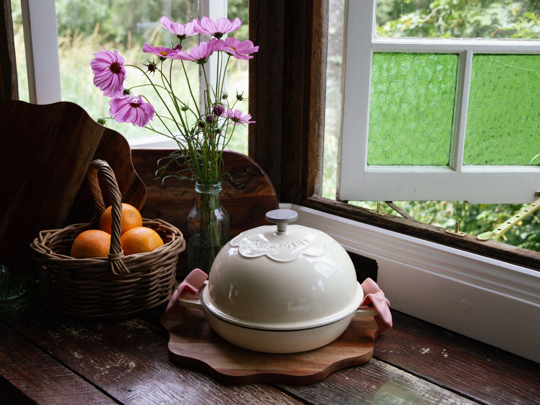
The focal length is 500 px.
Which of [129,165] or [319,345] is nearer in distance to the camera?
[319,345]

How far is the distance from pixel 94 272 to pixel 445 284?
28.2 inches

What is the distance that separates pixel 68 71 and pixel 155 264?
1.54 metres

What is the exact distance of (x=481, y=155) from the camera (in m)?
1.13

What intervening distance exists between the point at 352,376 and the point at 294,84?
2.34 ft

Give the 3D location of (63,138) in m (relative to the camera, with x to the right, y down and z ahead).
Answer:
(-0.47, -0.15, 1.14)

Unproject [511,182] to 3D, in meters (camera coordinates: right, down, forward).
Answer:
(0.54, -0.04, 1.12)

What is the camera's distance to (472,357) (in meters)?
0.96

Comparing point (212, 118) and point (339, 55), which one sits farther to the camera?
point (339, 55)

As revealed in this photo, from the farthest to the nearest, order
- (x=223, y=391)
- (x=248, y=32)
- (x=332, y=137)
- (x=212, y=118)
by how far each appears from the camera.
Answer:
(x=332, y=137) > (x=248, y=32) > (x=212, y=118) > (x=223, y=391)

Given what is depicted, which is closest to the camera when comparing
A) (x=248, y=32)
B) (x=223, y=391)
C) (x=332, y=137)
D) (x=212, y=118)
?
(x=223, y=391)

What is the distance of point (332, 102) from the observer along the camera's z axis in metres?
3.51

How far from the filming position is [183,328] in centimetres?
98

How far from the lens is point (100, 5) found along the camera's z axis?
2.22 meters

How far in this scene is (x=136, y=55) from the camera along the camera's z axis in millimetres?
2479

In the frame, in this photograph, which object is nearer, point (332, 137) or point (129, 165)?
point (129, 165)

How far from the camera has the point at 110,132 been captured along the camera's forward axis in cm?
115

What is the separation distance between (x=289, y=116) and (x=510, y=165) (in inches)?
21.0

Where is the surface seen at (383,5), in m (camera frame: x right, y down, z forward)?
(0.29, -0.50, 1.26)

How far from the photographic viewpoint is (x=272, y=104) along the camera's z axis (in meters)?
1.28

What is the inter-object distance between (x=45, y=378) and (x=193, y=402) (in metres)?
0.27

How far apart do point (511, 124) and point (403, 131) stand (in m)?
0.23

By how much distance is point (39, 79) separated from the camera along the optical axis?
1.24m
